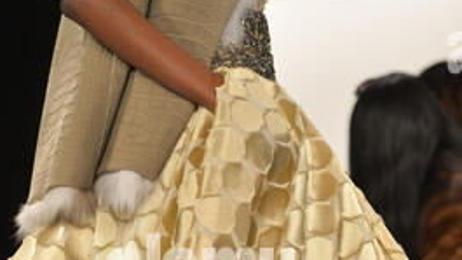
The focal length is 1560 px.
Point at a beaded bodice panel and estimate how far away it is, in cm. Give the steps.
Position in the image: (250, 47)
Edge pixels: (236, 67), (265, 16)
Size in the image = √((265 - 236)² + (67 - 16)²) = 59 px
Real size ≈ 9.2 cm
Depth = focal length · real size / size in the image = 1560 · 9.2 / 59 = 243.3 cm
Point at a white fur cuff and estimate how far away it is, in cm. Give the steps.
Position in the image: (54, 210)
Edge pixels: (14, 222), (93, 198)
Size in the image = √((93 - 14)² + (222 - 198)²) = 83 px
Real size ≈ 12.2 cm
Depth = focal length · real size / size in the image = 1560 · 12.2 / 83 = 229.3 cm
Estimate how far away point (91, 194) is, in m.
2.333
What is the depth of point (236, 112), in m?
2.285
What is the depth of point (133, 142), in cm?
231.7
